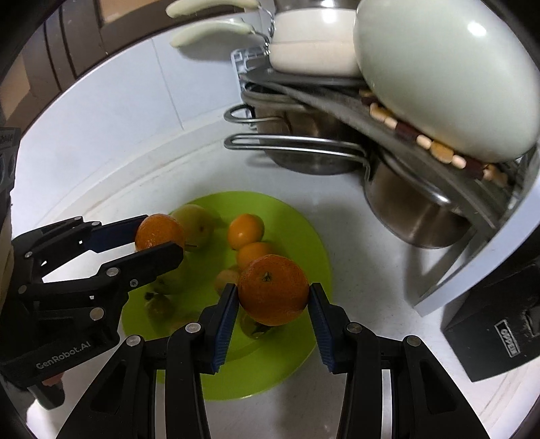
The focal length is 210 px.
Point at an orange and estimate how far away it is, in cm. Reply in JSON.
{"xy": [272, 287], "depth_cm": 10.4}
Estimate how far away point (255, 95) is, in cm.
20.6
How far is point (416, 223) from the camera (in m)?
0.17
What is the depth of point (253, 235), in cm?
19.3
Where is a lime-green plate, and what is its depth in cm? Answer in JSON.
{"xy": [257, 365], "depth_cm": 13.8}
